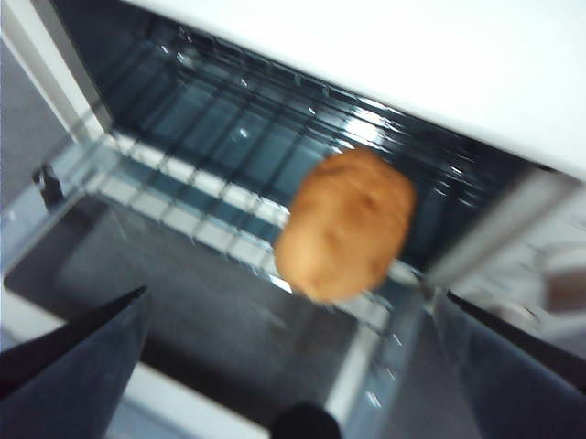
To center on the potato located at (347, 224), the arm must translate right.
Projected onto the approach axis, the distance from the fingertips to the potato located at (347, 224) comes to 6.5 cm.
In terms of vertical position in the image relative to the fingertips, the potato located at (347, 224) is further up.
